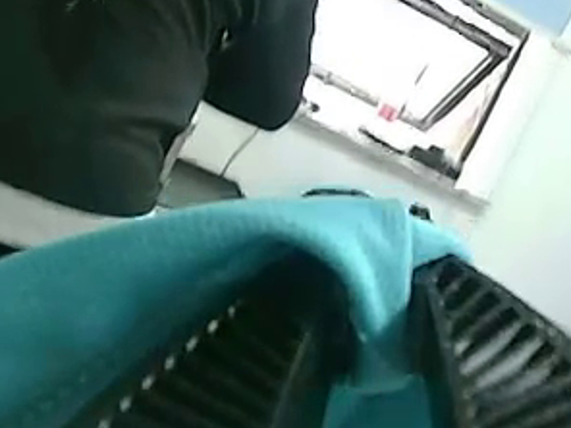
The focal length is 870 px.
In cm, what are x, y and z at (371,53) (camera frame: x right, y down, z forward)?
(21.4, -41.0, 219.3)

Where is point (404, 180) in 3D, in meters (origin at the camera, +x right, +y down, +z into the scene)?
(0.311, -0.087, 2.298)

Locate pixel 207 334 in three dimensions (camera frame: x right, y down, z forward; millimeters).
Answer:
(-9, 15, 112)

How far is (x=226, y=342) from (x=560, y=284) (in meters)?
2.44

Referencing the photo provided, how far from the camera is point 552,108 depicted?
2294 millimetres

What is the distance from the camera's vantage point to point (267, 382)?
0.10m

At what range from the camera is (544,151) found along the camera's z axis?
91.30 inches

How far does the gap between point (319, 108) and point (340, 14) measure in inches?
9.73

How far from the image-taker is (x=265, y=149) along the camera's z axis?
7.358 feet

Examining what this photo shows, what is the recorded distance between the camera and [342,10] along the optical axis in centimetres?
215.9

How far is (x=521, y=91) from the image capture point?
227.4 centimetres

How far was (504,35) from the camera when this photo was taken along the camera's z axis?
2.23 meters

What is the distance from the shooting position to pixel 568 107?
229.6 cm

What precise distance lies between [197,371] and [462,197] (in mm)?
2262

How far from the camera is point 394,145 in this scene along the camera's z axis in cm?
227.0
